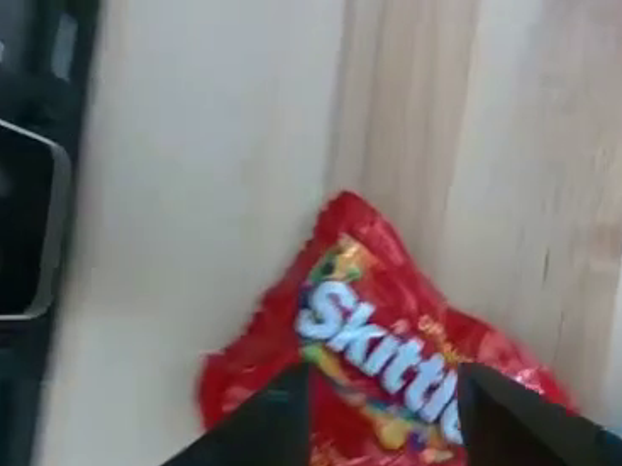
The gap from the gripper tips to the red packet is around 1 inch.
